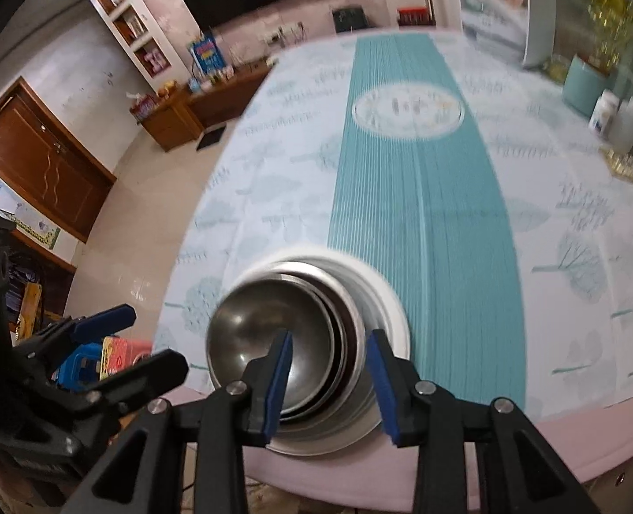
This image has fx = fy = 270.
Question: The point at (433, 109) is how far from the camera? Report lengths in millimeters. Just the number.
Answer: 391

Question: Say how far the point at (371, 176) is from the point at (433, 109). Report lengths in millimeters. Just the number.
Answer: 200

Question: what depth is the point at (411, 485) at
Report lengths in millimeters. Just the number.
Answer: 178

Question: In three-dimensional space, how far apart are the point at (147, 71) and the point at (411, 485)? Report lengths in millimeters. Just the number.
Answer: 3111

